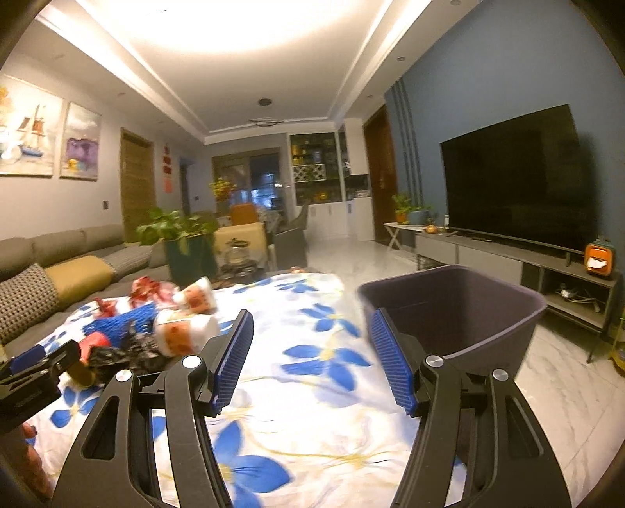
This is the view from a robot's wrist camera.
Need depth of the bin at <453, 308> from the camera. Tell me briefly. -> The camera is 40 centimeters from the bin at <453, 308>.
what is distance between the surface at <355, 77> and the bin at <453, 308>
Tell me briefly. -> approx 364 centimeters
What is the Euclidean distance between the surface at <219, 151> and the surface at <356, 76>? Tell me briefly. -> I'd say 335 centimeters.
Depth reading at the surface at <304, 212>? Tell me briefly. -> It's about 409 centimeters away.
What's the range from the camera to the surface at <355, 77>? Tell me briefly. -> I'd estimate 280 centimeters.
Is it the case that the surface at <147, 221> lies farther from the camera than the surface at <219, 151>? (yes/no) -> no
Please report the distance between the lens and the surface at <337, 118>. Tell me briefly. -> 440 centimeters, roughly.
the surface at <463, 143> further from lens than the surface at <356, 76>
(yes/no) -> no
